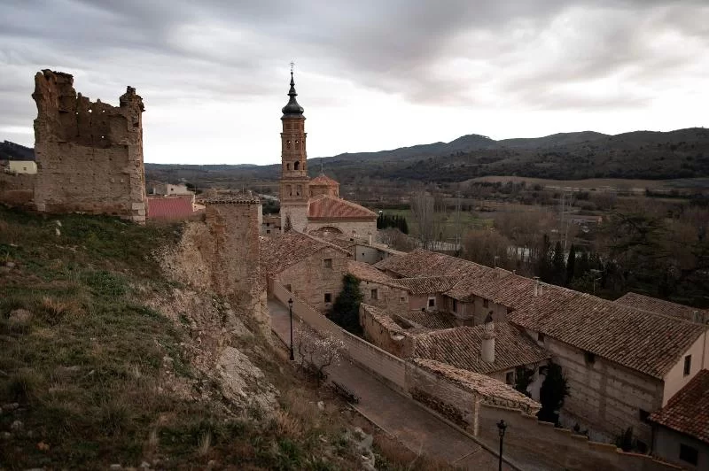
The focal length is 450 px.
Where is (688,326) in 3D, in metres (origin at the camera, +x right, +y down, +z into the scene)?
(11.18, 3.04, 15.16)

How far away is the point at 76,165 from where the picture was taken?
42.2ft

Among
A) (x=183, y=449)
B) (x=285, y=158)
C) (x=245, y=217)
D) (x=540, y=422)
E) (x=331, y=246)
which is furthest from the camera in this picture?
(x=285, y=158)

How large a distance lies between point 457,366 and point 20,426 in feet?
43.1

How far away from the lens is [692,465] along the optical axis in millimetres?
12820

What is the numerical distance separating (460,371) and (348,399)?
368 cm

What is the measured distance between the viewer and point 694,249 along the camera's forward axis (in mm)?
34094

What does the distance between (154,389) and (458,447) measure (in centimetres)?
874

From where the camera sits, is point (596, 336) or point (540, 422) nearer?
point (540, 422)

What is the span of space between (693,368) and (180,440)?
16.3 metres

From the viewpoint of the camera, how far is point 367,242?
4016cm

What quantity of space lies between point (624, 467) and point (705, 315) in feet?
37.2

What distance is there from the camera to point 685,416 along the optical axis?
13.3 m

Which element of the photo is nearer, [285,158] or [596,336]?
[596,336]

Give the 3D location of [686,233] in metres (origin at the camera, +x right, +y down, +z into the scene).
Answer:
(27.90, -0.19, 38.03)

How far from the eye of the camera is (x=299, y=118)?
128 ft

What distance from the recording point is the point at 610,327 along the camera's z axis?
1653cm

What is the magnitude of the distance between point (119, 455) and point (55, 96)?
1150 cm

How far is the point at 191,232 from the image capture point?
13.7 meters

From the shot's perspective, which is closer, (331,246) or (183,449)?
(183,449)

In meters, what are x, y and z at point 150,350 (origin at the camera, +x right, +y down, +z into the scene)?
(-3.32, 1.86, 7.35)

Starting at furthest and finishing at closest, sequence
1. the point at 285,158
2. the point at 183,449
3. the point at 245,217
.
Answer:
the point at 285,158
the point at 245,217
the point at 183,449

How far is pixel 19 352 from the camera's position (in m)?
6.40
